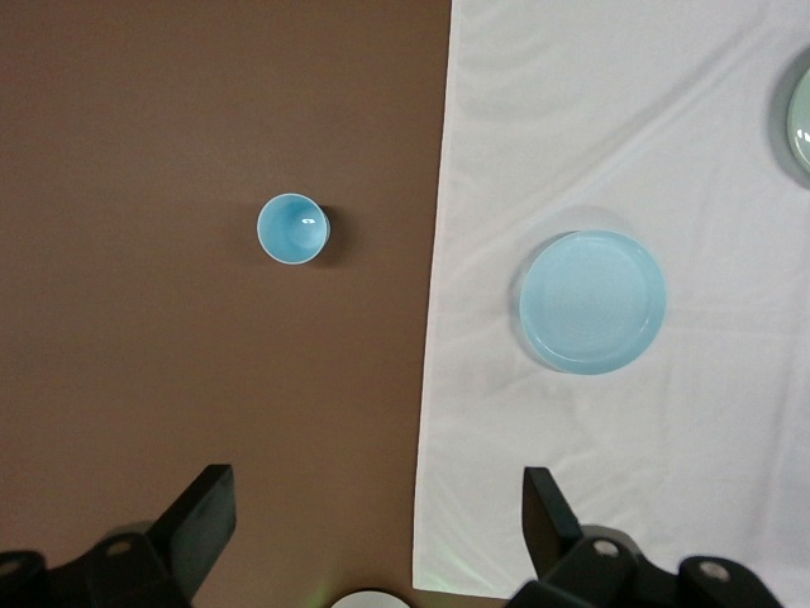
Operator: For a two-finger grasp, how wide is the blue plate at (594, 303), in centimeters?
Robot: 18.9 centimeters.
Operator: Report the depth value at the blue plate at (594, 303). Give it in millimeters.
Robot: 623 millimeters.
